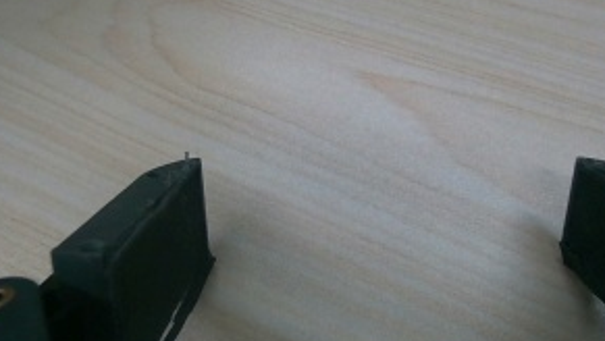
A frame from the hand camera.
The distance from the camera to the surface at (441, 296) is 10cm.
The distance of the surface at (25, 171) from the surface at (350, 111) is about 8cm.
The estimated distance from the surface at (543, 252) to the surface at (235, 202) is 7cm.
